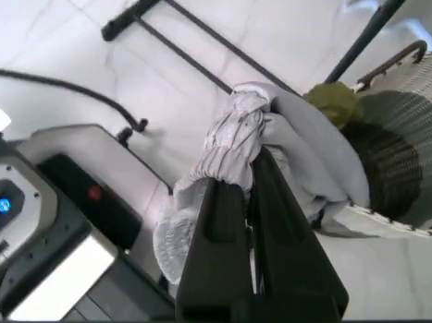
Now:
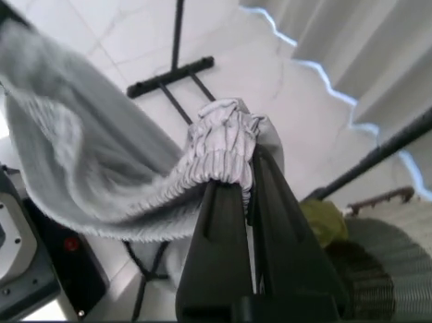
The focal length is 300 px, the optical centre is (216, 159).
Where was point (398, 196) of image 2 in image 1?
[409, 55]
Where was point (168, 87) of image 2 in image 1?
[144, 17]
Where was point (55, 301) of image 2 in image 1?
[91, 237]
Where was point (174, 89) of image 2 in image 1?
[151, 19]
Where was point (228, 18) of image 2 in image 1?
out of view
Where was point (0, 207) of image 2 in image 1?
[8, 168]
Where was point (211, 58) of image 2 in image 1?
out of view
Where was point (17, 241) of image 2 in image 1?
[36, 195]
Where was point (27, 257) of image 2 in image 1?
[51, 207]
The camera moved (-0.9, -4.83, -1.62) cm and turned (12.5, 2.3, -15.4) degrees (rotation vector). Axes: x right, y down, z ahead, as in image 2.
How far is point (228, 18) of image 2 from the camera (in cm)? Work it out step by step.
Match in image 1: out of view, so can't triangulate
Depth ≈ 147.6 cm
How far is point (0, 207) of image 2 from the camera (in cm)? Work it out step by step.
Match in image 1: (8, 168)
Lens distortion: too large to triangulate
Depth ≈ 43.2 cm
